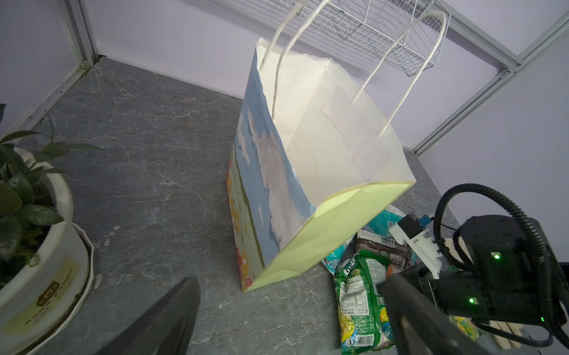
> Say the depth of pixel (163, 277). (in cm) Round it.
Around 29 cm
> What's the camera's distance to pixel (234, 48)? (in cm) Round it.
Around 54 cm
> Judging from the image, how far is pixel (188, 234) from pixel (333, 284)? (in cm) Round it.
Around 28 cm
> Pixel (142, 331) or pixel (489, 134): which one is nearer the camera?
Pixel (142, 331)
